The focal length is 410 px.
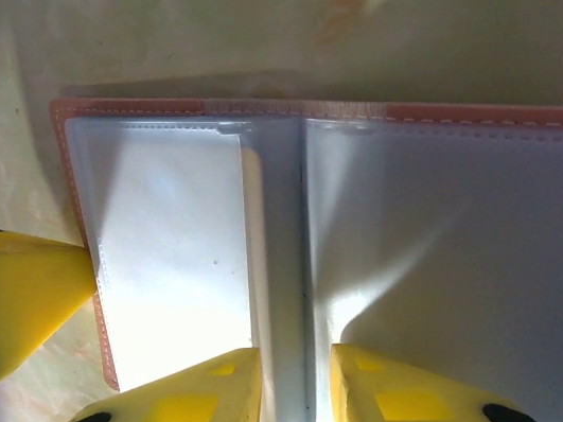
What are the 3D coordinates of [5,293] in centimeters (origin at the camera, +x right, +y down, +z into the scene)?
(-7.2, 2.2, 10.9)

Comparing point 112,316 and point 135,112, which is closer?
point 135,112

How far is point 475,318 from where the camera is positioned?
0.255 feet

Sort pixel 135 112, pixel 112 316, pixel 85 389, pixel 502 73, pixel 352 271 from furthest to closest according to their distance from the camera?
pixel 85 389 > pixel 112 316 > pixel 135 112 > pixel 352 271 > pixel 502 73

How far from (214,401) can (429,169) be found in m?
0.055

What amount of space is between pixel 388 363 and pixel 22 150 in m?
0.138

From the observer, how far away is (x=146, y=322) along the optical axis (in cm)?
12.6

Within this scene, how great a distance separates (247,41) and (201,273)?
0.188 feet

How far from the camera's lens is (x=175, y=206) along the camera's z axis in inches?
4.13

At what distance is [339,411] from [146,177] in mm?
72

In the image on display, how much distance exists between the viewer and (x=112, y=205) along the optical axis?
0.117 m

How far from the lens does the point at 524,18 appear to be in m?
0.062

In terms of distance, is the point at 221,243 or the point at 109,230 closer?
the point at 221,243

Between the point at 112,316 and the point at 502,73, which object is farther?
the point at 112,316

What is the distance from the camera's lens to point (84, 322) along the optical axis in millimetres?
160

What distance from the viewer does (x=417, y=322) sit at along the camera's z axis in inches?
3.31

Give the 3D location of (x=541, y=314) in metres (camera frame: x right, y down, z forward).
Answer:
(0.046, 0.018, 0.072)

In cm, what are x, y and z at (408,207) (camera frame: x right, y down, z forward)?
(2.4, -0.1, 7.7)

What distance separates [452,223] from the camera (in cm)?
7.4

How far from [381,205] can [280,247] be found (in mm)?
24

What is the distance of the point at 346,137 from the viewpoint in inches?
3.12

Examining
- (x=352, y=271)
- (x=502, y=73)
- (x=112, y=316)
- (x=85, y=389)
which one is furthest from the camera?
(x=85, y=389)

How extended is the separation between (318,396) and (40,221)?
0.385 ft
